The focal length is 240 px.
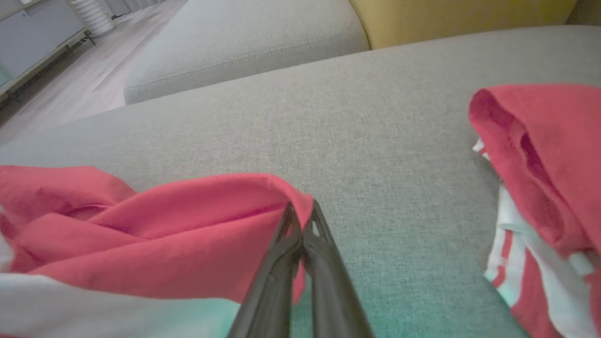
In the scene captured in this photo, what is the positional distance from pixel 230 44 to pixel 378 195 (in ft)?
1.565

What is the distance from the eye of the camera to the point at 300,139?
0.670 feet

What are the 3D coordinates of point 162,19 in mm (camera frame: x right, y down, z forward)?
(-1391, -1514, 2448)

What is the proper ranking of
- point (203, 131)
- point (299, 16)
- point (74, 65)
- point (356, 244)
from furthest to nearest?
point (74, 65)
point (299, 16)
point (203, 131)
point (356, 244)

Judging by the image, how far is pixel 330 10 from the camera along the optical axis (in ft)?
1.706

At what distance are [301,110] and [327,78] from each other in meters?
0.065

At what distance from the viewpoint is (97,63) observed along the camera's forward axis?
195.3 centimetres

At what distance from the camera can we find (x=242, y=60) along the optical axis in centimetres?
48.4

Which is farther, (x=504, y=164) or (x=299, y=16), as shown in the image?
(x=299, y=16)

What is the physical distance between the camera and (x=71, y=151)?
0.291 meters

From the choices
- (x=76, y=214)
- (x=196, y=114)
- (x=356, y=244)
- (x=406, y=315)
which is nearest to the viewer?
(x=406, y=315)

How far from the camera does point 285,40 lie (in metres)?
0.475

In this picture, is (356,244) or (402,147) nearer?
(356,244)

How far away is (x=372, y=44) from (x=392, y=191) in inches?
17.38

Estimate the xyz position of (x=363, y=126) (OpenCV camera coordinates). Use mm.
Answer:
(52, -35, 200)

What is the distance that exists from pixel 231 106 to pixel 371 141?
16.5 cm

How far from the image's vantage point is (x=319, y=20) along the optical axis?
494 millimetres

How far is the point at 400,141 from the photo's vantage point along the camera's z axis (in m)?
0.181

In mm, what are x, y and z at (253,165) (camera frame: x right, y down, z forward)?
(-38, -3, 194)

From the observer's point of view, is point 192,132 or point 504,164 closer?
point 504,164

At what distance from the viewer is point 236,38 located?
50.2 cm

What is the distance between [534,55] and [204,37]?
559 mm

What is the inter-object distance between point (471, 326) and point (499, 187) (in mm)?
85
